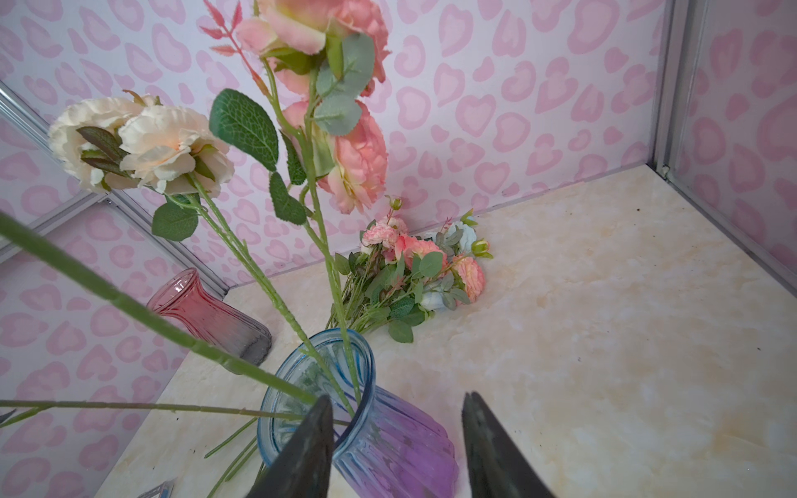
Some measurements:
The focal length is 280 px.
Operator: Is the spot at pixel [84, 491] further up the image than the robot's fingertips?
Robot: No.
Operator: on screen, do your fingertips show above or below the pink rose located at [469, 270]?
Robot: In the picture, the fingertips are below the pink rose located at [469, 270].
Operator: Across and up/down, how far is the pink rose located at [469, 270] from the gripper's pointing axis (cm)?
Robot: It's 12.0 cm to the right and 13.8 cm down.
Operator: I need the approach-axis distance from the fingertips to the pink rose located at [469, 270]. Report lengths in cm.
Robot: It's 31.7 cm.
